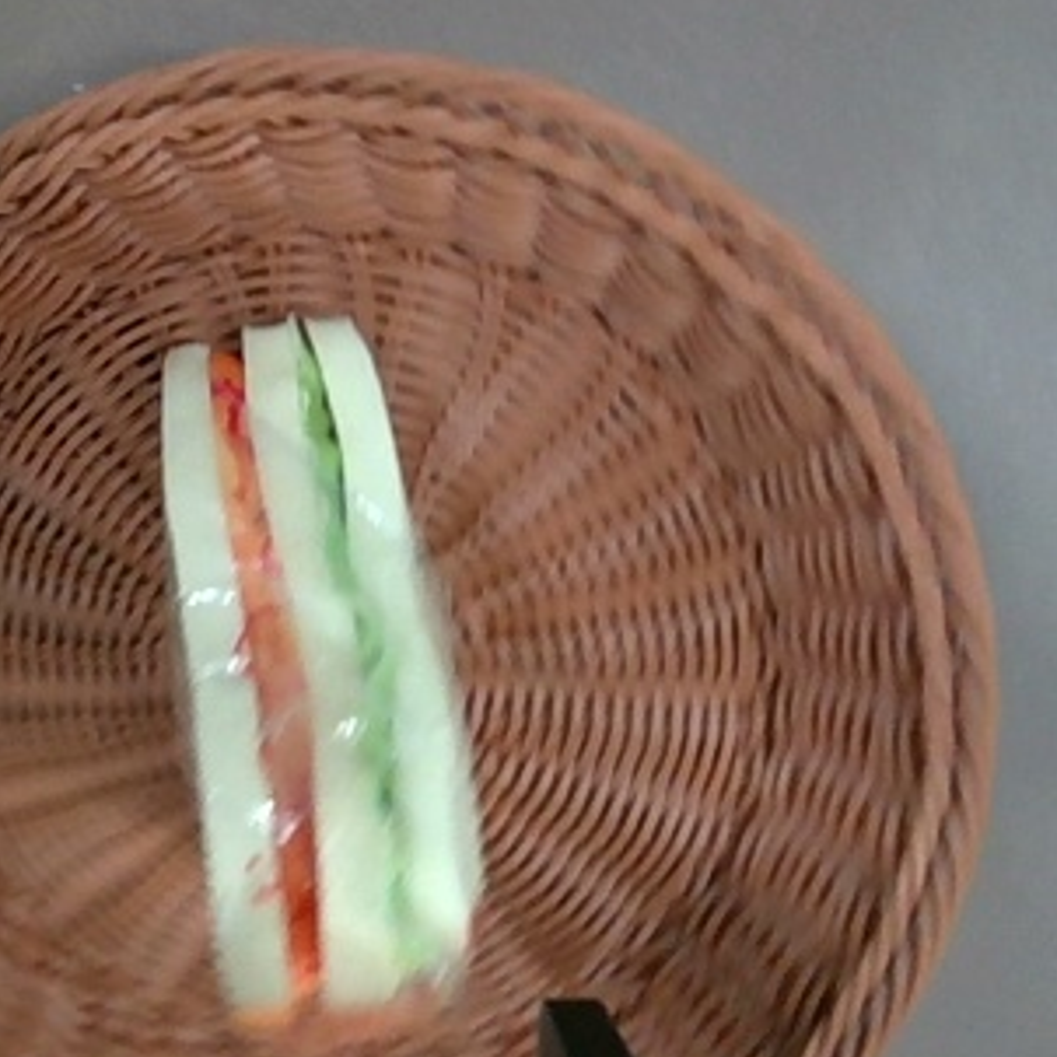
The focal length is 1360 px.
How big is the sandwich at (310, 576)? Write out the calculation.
Physical span ≈ 14.7 cm
Opposite edges: (280, 323), (363, 1022)
Apparent span = √((363 − 280)² + (1022 − 323)²) = 704 px
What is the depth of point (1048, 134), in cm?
31.9
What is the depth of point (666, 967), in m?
0.338
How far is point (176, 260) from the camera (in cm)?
33.0
